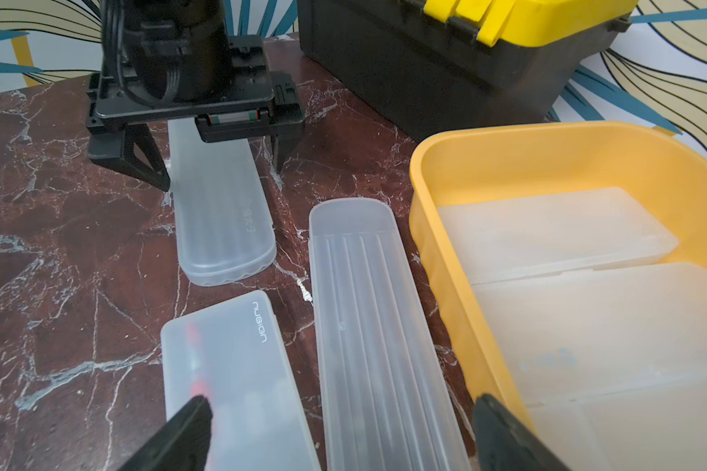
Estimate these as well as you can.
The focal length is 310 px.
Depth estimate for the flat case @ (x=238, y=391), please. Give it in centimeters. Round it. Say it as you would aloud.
eighteen centimetres
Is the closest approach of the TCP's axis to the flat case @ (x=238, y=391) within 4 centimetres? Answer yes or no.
no
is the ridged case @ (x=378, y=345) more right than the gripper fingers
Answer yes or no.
yes
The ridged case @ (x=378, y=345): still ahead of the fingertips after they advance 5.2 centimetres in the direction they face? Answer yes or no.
yes
